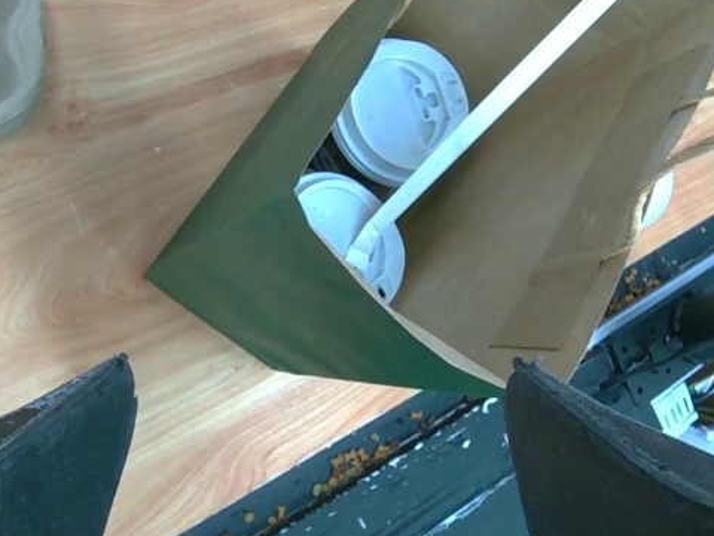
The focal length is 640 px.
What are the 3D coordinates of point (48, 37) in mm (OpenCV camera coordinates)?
(-198, -147, 406)

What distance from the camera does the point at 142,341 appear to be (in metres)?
0.409

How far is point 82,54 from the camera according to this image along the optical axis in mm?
415

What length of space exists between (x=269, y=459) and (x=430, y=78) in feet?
0.887

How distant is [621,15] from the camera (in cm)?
32.1

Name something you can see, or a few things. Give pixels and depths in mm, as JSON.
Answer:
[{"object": "bag", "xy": [278, 276], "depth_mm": 251}, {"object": "wrapped straw", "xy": [531, 75], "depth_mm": 289}]

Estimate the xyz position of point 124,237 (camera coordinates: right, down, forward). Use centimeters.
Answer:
(-15.2, -2.0, 41.3)

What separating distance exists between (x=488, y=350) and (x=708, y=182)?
0.523m

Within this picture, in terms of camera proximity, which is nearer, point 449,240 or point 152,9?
point 449,240

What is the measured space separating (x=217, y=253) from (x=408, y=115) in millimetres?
167

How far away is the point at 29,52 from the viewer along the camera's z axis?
33.1 centimetres

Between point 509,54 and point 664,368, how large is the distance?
0.365 metres

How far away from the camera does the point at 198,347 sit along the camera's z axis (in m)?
0.425

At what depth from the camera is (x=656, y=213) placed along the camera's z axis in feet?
1.837

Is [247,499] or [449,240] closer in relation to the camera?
[449,240]

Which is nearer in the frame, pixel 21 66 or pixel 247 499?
pixel 21 66

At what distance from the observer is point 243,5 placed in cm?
46.8

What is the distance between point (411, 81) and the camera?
39.1 cm
